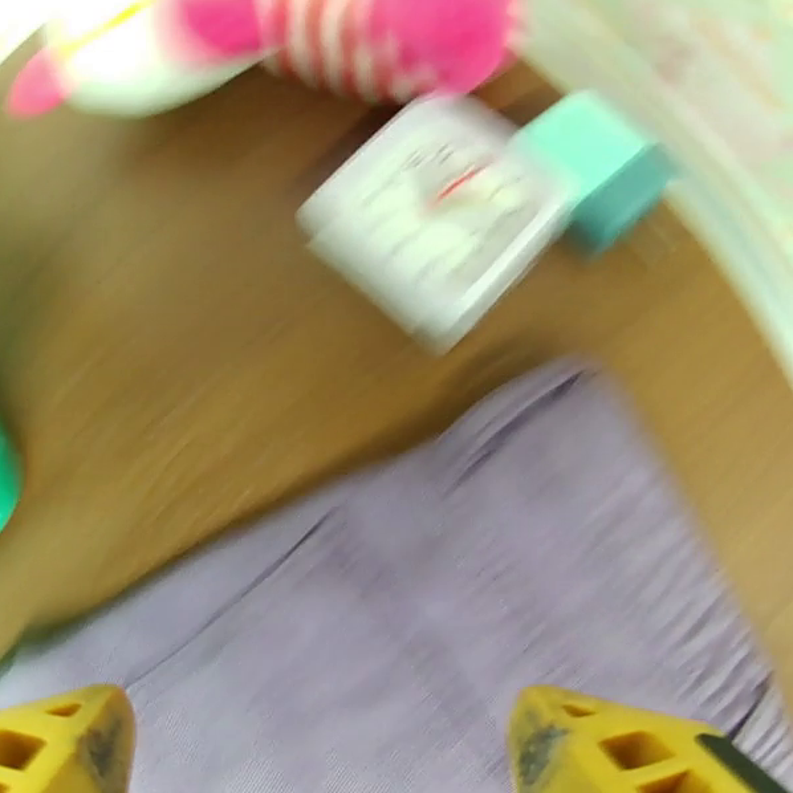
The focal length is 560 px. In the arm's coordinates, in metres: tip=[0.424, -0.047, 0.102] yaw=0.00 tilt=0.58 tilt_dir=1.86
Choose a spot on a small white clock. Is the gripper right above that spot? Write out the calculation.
Small white clock: pixel (434, 220)
Where the gripper would land: (397, 597)
Offset right in the picture ≈ 0.016 m
Offset up in the picture ≈ 0.115 m
Picture right, in the arm's axes = (cos(yaw), sin(yaw)) = (cos(0.00), sin(0.00)) = (1.000, 0.000)
Picture up, in the arm's axes = (-sin(yaw), cos(yaw)) = (0.000, 1.000)
Move = offset right * picture right + offset up * picture up = 0.016 * (1.000, 0.000) + 0.115 * (0.000, 1.000) = (0.016, 0.115) m
Goal = tip + move = (0.424, -0.047) + (0.016, 0.115) = (0.440, 0.068) m
Distance to move = sqrt(0.016^2 + 0.115^2) = 0.116 m
Lined up (within 0.02 m)? 0.116 >= 0.02, so no
